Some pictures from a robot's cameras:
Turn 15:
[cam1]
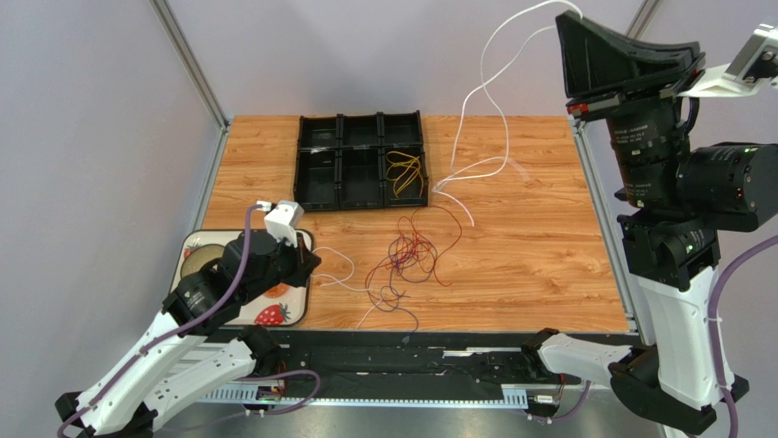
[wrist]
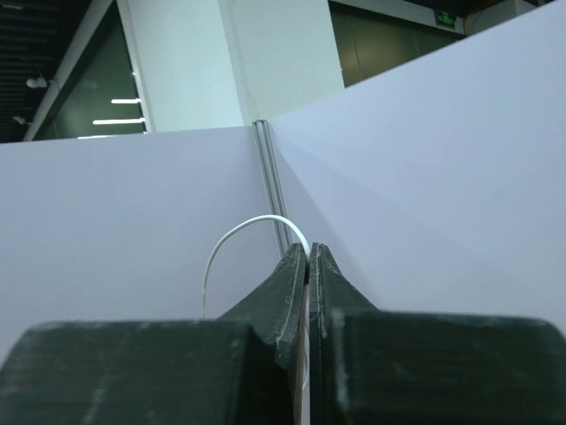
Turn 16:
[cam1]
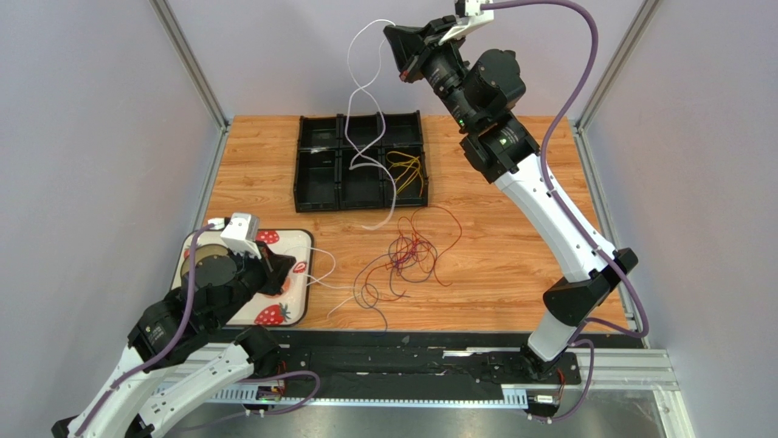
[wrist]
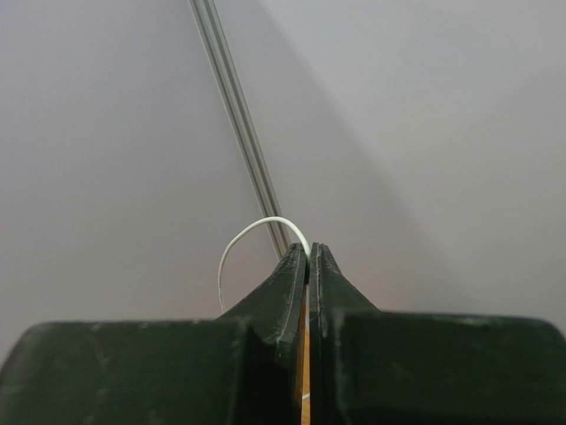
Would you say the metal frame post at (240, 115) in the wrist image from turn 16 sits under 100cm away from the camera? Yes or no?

Yes.

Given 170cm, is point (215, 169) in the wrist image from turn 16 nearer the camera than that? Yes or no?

Yes.

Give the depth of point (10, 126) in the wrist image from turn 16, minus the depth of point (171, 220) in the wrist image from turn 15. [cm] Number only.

-17.2

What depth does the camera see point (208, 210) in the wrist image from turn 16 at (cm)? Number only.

79.8

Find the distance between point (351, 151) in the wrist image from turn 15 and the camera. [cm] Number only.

66.6

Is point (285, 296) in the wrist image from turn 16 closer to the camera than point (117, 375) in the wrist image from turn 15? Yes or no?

No.

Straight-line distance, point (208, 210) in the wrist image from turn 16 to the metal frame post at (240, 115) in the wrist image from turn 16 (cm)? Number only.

20.6

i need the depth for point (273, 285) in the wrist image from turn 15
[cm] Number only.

10.1

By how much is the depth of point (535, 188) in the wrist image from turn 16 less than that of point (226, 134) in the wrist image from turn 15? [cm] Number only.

38.0

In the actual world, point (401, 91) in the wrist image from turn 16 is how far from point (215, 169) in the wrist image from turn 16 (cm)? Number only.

42.0

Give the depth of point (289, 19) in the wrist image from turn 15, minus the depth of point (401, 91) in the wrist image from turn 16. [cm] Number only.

106.5

